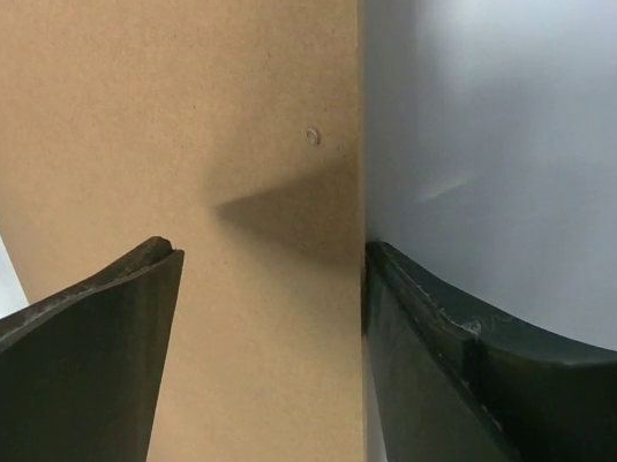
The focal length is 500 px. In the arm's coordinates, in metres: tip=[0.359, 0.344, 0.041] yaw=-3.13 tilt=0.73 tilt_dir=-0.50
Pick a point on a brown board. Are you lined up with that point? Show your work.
Brown board: at (138, 36)
Going straight down, the gripper lands at: (282, 235)
Error right in the picture ≈ -0.056 m
Error up in the picture ≈ 0.052 m
Picture right, in the arm's axes = (cos(yaw), sin(yaw)) = (cos(-3.13), sin(-3.13)) = (-1.000, -0.012)
Picture up, in the arm's axes = (-sin(yaw), cos(yaw)) = (0.012, -1.000)
Move = error right × picture right + error up × picture up = -0.056 × (-1.000, -0.012) + 0.052 × (0.012, -1.000) = (0.057, -0.051) m
Target = tip + move = (0.359, 0.344) + (0.057, -0.051) = (0.416, 0.293) m
Distance to move = √(0.057² + (-0.051)²) = 0.076 m
Lined up (within 0.02 m)? 0.076 ≥ 0.02, so no
